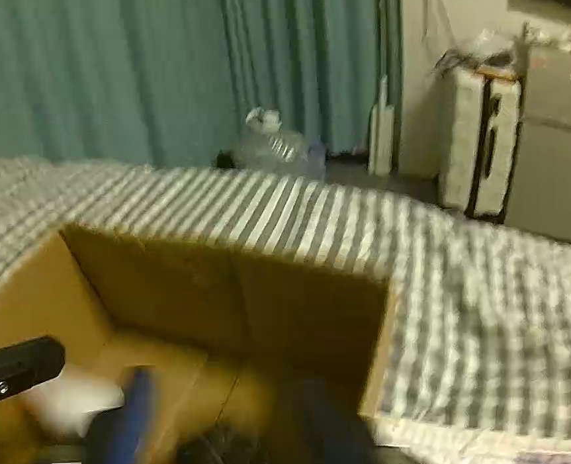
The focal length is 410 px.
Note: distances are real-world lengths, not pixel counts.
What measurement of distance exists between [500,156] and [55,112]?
1628 mm

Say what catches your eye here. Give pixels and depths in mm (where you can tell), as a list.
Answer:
- bottle [81, 401]
- box [164, 278]: 240 mm

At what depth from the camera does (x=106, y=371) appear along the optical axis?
0.282 metres

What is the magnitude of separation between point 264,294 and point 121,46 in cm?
146.4

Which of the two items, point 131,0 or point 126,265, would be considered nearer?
point 126,265

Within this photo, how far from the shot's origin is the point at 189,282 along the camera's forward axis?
234 mm

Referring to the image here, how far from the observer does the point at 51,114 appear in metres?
1.129

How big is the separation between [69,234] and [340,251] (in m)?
0.232

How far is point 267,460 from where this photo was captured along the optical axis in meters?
0.218

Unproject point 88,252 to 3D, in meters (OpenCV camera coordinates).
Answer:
(-0.128, 0.012, 0.246)

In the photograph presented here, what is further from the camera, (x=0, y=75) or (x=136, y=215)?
(x=0, y=75)

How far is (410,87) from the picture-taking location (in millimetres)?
1864

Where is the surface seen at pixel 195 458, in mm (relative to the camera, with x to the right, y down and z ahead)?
(-50, 133, 210)

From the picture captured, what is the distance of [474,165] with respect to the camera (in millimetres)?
1518

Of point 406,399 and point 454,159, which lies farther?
point 454,159

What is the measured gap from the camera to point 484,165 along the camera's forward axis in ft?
4.913

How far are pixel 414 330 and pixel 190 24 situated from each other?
185.5 cm

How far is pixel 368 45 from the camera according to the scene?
6.162ft
